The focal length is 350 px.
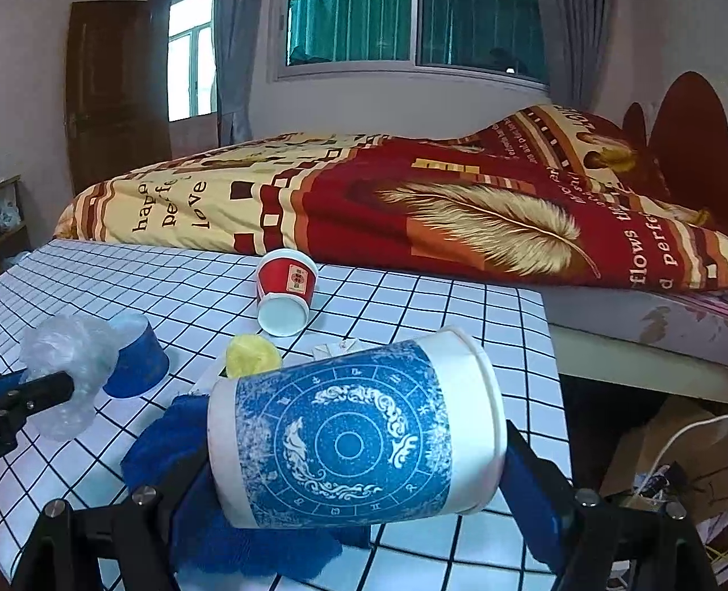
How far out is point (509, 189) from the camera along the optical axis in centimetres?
52.1

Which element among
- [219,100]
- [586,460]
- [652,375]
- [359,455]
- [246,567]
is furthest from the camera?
[219,100]

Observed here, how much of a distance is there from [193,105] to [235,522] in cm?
346.6

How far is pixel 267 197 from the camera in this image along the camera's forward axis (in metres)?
0.546

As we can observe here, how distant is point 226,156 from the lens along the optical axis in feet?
3.466

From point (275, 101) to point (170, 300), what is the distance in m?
1.903

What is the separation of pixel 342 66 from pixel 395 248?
5.837 feet

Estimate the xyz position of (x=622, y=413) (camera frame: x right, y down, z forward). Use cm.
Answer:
(75.0, 31.8, 75.8)

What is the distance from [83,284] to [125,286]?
0.121 meters

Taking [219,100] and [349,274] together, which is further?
[219,100]

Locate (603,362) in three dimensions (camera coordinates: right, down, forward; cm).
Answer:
(43.1, 11.0, 50.9)

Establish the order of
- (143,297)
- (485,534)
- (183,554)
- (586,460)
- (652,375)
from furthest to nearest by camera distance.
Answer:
(586,460) → (652,375) → (143,297) → (485,534) → (183,554)

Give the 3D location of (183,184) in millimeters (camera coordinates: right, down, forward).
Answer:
(-356, -229, 602)

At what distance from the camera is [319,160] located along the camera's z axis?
80.4cm

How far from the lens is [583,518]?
56 mm

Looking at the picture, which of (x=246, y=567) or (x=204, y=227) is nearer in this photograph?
(x=246, y=567)

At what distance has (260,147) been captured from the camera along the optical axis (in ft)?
4.093

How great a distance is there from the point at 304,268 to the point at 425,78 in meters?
1.744

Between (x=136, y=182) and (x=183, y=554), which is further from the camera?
(x=136, y=182)

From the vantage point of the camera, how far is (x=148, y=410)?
25.5 centimetres

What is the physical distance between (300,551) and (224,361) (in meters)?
0.226

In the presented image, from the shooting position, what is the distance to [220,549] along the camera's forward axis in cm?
11.9

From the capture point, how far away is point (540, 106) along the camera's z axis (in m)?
1.276
